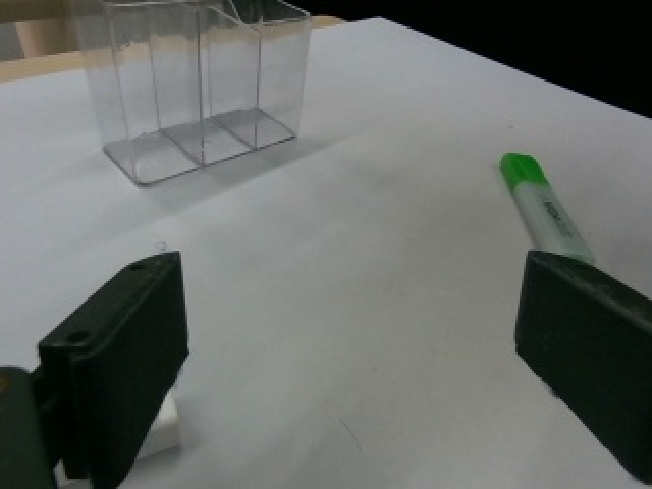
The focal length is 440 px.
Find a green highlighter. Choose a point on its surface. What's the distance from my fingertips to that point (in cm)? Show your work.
Where the fingertips would meet: at (355, 274), depth ~ 11.4 cm
Green highlighter: at (545, 210), depth ~ 27.5 cm
Forward = object depth - fingertip depth = 27.5 - 11.4 = 16.1 cm
Right of the fingertips ~ 13.2 cm
Down from the fingertips ~ -2.9 cm
Distance = sqrt(forward**2 + right**2 + down**2) = sqrt(16.1**2 + 13.2**2 + (-2.9)**2) = 21.0 cm
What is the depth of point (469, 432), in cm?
17.4
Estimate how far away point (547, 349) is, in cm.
8.8
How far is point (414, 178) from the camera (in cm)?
31.3
